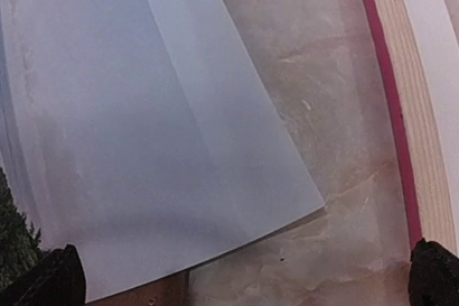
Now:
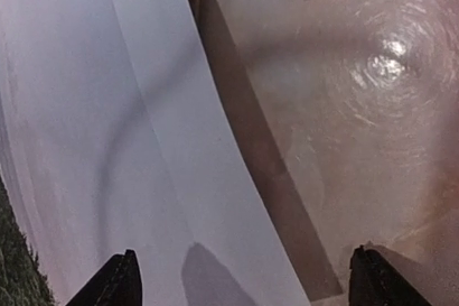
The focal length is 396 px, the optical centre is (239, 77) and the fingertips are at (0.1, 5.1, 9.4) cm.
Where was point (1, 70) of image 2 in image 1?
[13, 67]
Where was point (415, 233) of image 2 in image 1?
[339, 196]
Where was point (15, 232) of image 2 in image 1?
[9, 214]
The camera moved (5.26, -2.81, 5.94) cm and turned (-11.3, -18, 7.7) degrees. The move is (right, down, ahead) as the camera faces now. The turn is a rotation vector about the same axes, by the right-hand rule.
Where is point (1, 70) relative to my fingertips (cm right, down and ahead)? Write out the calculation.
Match in image 1: (13, 67)
Lens distortion: significant, but it mostly cancels in the depth
Corrected for the turn = (13, 67) rotated by (11.3, 18, -7.7) degrees = (150, 13)
Disparity in x = 150 - 1 = 149 px
Pixels from centre = 150 - 239 = -89 px
Depth = (focal length * move right - pixels from centre * move ahead) / disparity = (396 * 5.26 - (-89) * 5.94) / 149 = (2082.96 - (-528.66)) / 149 = 2611.62 / 149 = 17.5 cm
Right of the camera ≈ -12.0 cm
Down from the camera ≈ -0.4 cm
From the fingertips = (right, down, depth) - fingertips = (-12.0, -0.4, 17.5) - (0.1, 5.1, 9.4) = (-12.1, -5.5, 8.1) cm
Between the fingers? no
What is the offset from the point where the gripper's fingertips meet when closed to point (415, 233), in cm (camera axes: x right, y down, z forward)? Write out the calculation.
Match in image 1: (339, 196)
Lens distortion: significant, but it mostly cancels in the depth
Corrected for the turn = (339, 196) rotated by (11.3, 18, -7.7) degrees = (493, 101)
Disparity in y = 101 - 233 = -132 px
Pixels from centre = 101 - 77 = 24 px
Depth = (focal length * move down - pixels from centre * move ahead) / disparity = (396 * (-2.81) - 24 * 5.94) / (-132) = (-1112.76 - 142.56) / (-132) = -1255.32 / (-132) = 9.5 cm
Right of the camera ≈ 4.8 cm
Down from the camera ≈ 4.3 cm
From the fingertips = (right, down, depth) - fingertips = (4.8, 4.3, 9.5) - (0.1, 5.1, 9.4) = (4.7, -0.8, 0.1) cm
Between the fingers? maybe
